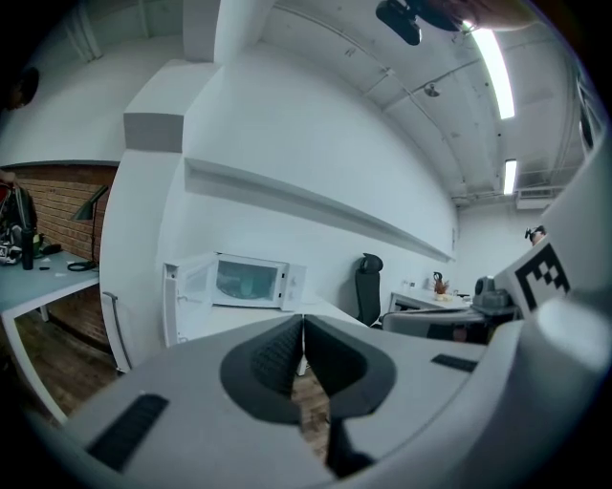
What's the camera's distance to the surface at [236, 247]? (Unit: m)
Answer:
about 0.874 meters
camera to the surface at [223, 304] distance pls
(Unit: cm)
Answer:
about 59.6 centimeters
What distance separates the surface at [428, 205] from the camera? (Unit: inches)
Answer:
about 71.6 inches
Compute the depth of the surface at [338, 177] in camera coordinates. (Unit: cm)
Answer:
about 100.4 centimeters
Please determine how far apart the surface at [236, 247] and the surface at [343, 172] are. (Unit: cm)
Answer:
about 94.9 centimeters
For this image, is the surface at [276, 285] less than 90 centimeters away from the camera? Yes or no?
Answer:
yes
